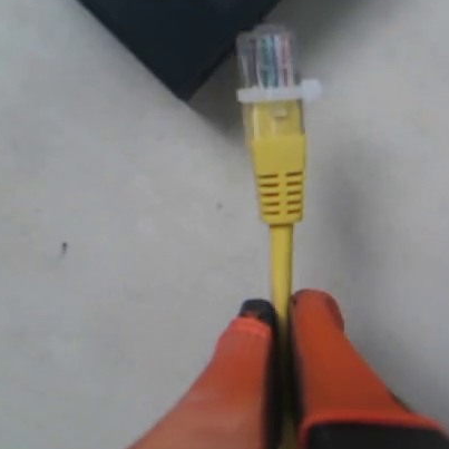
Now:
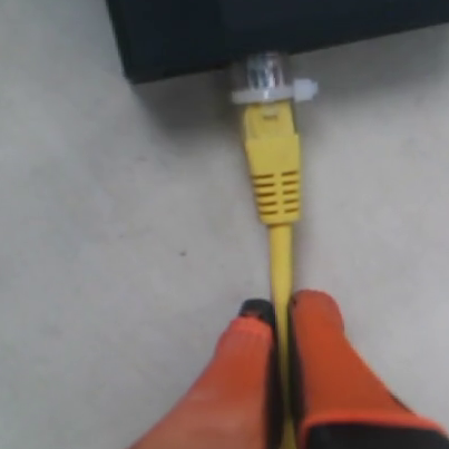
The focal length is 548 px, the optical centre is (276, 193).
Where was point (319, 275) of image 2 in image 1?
[339, 194]
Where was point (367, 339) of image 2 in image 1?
[399, 237]
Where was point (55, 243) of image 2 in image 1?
[116, 225]
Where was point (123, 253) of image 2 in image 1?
[170, 219]
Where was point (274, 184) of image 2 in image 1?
moved
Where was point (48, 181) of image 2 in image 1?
[96, 177]
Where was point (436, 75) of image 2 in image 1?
out of view
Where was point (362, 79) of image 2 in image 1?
[324, 13]
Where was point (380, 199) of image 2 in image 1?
[373, 113]
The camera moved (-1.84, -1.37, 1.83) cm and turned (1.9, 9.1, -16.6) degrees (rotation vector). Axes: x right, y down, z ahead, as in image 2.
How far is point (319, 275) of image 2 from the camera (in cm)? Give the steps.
Same point in image 1: (339, 194)
Lens distortion: small
Without the rotation = (339, 194) rotated by (-1.9, -9.1, 16.6) degrees = (247, 217)
Shift in x = 247 - 319 = -72 px
Pixels from centre = 247 - 276 = -29 px
Depth = (focal length * move right - pixels from centre * move ahead) / shift = (548 * (-1.84) - (-29) * 1.83) / (-72) = (-1008.32 - (-53.07)) / (-72) = -955.25 / (-72) = 13.3 cm
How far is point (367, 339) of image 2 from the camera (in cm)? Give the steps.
Same point in image 1: (399, 237)
Lens distortion: small
Without the rotation = (399, 237) rotated by (-1.9, -9.1, 16.6) degrees = (292, 274)
Shift in x = 292 - 367 = -75 px
Pixels from centre = 292 - 276 = 16 px
Depth = (focal length * move right - pixels from centre * move ahead) / shift = (548 * (-1.84) - 16 * 1.83) / (-75) = (-1008.32 - 29.28) / (-75) = -1037.6 / (-75) = 13.8 cm
